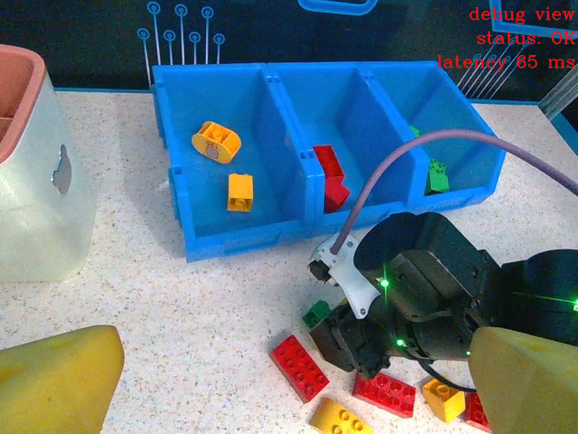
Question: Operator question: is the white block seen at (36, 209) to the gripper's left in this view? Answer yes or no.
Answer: Yes

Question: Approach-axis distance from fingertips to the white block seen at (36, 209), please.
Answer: 18.7 cm

